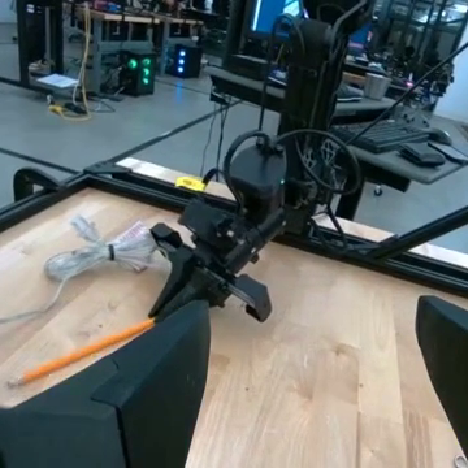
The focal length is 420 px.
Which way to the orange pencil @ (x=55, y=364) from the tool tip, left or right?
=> left
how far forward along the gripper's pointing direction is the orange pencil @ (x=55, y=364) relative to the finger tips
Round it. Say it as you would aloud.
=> twenty-three centimetres
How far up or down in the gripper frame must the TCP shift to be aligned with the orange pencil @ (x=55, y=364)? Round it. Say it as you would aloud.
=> down: nineteen centimetres
